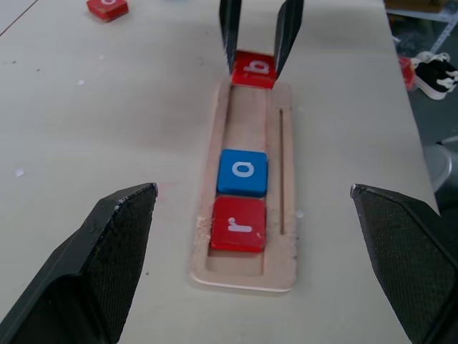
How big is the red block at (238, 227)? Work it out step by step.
Physical size ≈ 3.2 cm
Endpoints: (237, 250), (241, 198)
Size in pixels = √((241 − 237)² + (250 − 198)²) = 52 px
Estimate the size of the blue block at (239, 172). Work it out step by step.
Physical size ≈ 3.1 cm
Endpoints: (219, 171), (266, 175)
Size in pixels = √((266 − 219)² + (175 − 171)²) = 47 px
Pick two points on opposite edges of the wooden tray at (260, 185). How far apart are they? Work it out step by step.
Physical size ≈ 5.9 cm
Endpoints: (204, 183), (293, 187)
Size in pixels = √((293 − 204)² + (187 − 183)²) = 89 px
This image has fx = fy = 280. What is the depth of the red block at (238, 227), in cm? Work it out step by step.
Depth = focal length × physical size ÷ size in pixels = 280 × 3.2 ÷ 52 = 17.2 cm
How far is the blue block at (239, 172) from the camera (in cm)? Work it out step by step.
Depth = focal length × physical size ÷ size in pixels = 280 × 3.1 ÷ 47 = 18.5 cm
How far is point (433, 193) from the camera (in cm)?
20.1
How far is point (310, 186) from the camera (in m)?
0.196
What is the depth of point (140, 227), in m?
0.085
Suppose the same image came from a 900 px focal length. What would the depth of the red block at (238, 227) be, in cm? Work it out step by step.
Depth = focal length × physical size ÷ size in pixels = 900 × 3.2 ÷ 52 = 55.4 cm
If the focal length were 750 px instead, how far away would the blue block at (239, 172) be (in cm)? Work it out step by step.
Depth = focal length × physical size ÷ size in pixels = 750 × 3.1 ÷ 47 = 49.5 cm
